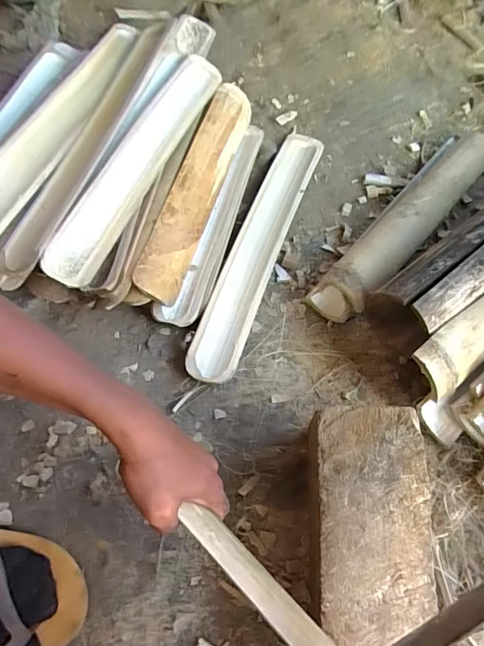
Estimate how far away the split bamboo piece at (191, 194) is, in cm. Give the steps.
Opposite edges: (238, 87), (148, 299)
True size: about 33.8 cm
Size in the image = sqrt((238 - 148)^2 + (299 - 87)^2) = 230 px
Focal length: about 430 px
Depth = focal length * true size / size in the image = 430 * 33.8 / 230 = 63.2 cm
